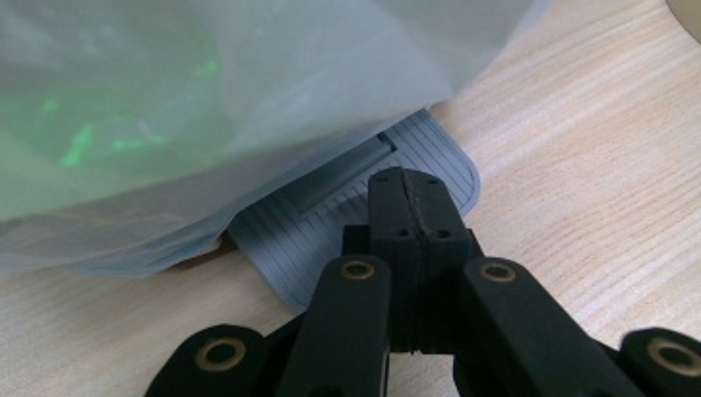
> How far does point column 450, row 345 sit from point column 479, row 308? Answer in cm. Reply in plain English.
Around 2.0 cm.
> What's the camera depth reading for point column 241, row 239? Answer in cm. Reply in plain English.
Looks like 11.9 cm.
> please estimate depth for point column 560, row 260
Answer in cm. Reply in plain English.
12.1 cm.
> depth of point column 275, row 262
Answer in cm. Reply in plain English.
The camera is 11.6 cm from point column 275, row 262.
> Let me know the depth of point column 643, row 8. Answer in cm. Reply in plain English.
18.2 cm or so.
